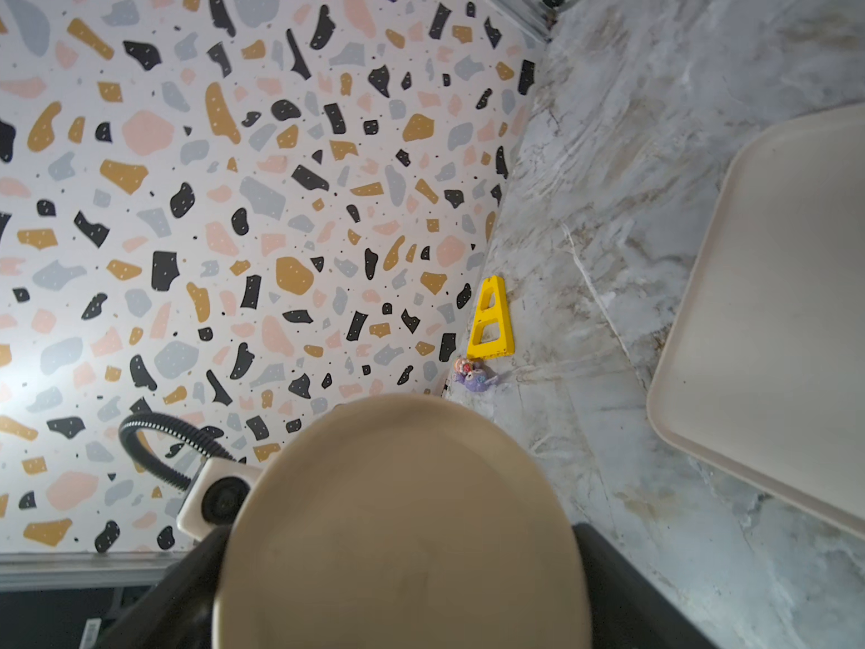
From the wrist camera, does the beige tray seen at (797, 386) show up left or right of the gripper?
right
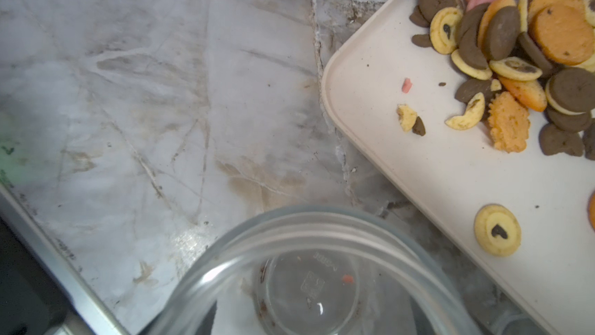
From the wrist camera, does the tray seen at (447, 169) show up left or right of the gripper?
right
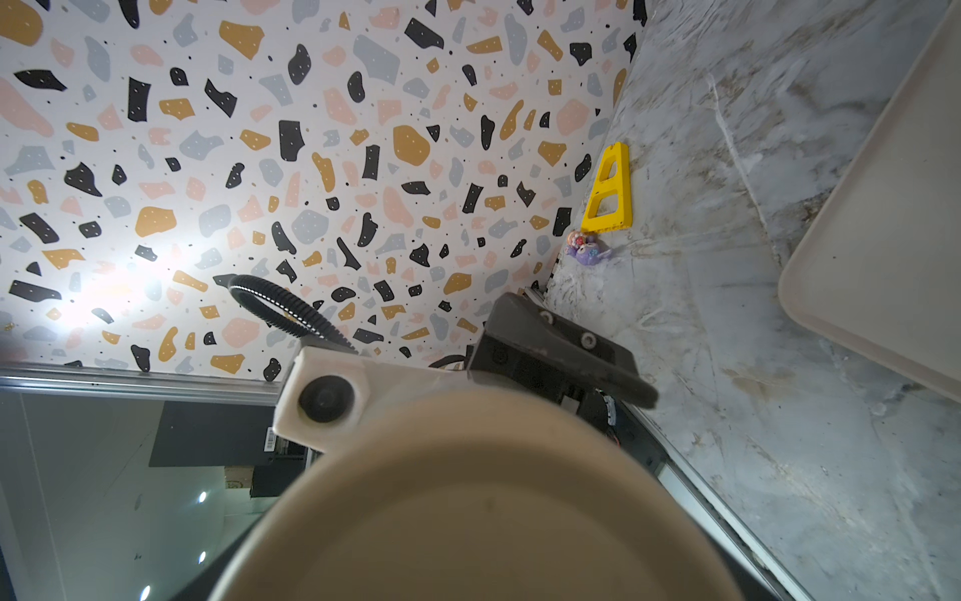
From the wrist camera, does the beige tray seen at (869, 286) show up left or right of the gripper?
right
